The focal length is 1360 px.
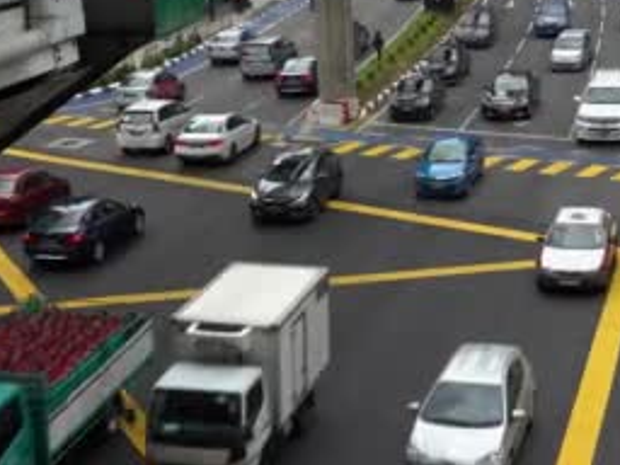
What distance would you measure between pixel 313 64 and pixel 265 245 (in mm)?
23272

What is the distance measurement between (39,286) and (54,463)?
1210 cm

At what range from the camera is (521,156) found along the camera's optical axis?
149 feet

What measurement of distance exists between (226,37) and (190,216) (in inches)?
1158

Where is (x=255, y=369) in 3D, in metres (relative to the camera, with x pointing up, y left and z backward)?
(-2.10, 0.83, -20.89)

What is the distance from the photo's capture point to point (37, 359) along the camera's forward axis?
2158cm

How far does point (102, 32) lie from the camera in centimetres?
1752

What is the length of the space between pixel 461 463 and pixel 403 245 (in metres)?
14.9

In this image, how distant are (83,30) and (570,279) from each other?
1559 cm

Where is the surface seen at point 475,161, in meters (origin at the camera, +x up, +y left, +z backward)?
(2.17, -5.04, -41.00)

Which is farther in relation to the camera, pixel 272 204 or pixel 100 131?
pixel 100 131

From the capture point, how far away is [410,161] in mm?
45392

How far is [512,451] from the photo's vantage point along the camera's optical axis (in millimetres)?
21115

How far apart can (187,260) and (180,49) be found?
1454 inches

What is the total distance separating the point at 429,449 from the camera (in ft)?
67.8

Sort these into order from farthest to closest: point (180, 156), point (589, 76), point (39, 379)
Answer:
point (589, 76)
point (180, 156)
point (39, 379)

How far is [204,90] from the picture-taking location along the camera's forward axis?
59122mm

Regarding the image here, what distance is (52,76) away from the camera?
17119mm

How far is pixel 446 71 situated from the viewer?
5810 centimetres

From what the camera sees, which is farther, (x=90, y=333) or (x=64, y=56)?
(x=90, y=333)

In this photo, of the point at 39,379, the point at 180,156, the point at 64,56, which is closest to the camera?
the point at 64,56

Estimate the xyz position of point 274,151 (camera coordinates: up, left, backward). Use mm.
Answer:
(2836, 1215, -47564)
